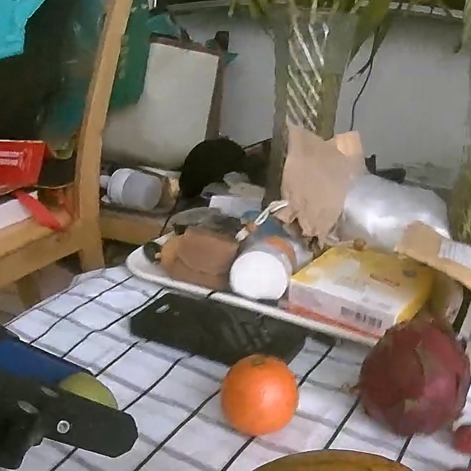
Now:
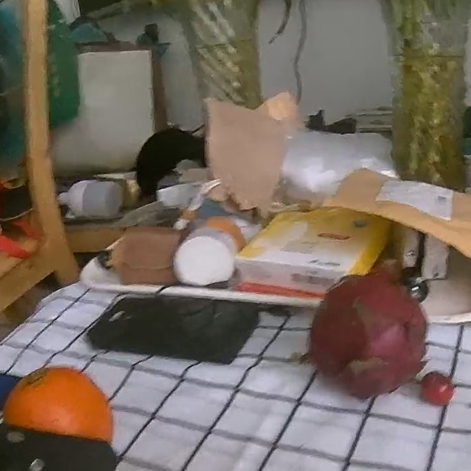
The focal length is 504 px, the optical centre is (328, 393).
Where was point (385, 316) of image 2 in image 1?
[442, 364]
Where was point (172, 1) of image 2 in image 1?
[272, 17]
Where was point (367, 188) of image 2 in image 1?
[429, 242]
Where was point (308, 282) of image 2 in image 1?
[355, 318]
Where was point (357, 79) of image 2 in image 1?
[410, 131]
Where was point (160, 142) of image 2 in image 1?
[211, 149]
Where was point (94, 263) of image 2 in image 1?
[141, 252]
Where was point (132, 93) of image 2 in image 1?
[193, 94]
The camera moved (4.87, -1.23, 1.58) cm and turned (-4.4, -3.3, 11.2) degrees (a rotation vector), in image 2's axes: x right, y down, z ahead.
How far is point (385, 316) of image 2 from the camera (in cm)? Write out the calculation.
Match in image 1: (442, 364)
Lens distortion: small
Corrected for the turn = (442, 364) rotated by (4.4, 3.3, -11.2) degrees = (462, 299)
Disparity in x = 462 - 385 = 77 px
Pixels from centre = 462 - 328 = 134 px
Depth = (focal length * move right - pixels from centre * move ahead) / disparity = (504 * 4.87 - 134 * 1.58) / 77 = (2454.48 - 211.72) / 77 = 2242.76 / 77 = 29.1 cm
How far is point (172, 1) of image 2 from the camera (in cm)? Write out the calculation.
Match in image 1: (272, 17)
Lens distortion: too large to triangulate
Depth ≈ 41.6 cm
